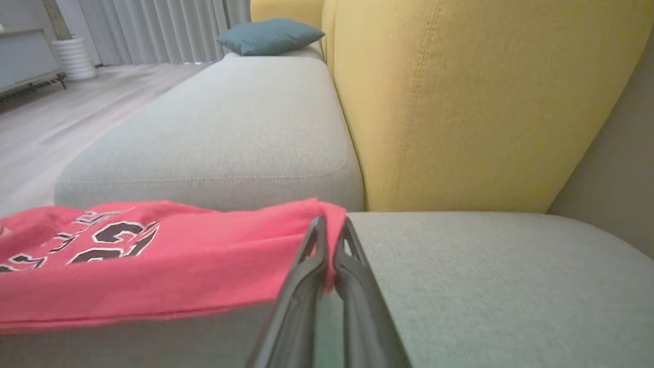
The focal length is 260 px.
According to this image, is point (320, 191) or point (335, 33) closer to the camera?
point (320, 191)

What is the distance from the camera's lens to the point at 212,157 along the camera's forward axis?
445 millimetres

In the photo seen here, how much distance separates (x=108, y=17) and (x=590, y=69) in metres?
4.181

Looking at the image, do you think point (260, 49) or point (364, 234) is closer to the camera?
point (364, 234)

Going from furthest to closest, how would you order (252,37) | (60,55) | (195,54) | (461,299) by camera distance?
(195,54)
(60,55)
(252,37)
(461,299)

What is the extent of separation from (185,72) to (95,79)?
2.873 ft

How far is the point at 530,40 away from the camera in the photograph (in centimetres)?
27.5

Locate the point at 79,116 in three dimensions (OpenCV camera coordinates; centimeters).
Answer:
(-160.8, -44.0, 165.0)

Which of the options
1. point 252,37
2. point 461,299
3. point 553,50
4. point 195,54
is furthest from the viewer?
point 195,54

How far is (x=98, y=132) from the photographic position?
1.426 m

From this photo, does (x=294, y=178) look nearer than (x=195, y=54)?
Yes

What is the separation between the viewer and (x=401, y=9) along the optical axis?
1.055 ft

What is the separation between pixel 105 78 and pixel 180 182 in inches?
124.20

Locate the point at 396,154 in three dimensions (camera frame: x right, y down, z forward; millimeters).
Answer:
(101, -42, 378)

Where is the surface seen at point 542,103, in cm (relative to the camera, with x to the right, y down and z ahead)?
(26.0, -9.8, 30.9)

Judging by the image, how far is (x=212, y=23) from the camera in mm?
3020

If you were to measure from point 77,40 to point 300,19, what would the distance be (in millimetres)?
2116

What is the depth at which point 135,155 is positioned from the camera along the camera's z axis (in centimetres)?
44.7

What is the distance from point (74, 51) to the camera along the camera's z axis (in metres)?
2.384

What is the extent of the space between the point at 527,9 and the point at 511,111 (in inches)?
4.16

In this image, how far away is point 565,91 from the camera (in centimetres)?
30.2

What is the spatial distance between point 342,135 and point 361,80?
0.117 metres

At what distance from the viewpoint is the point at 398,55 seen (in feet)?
1.078
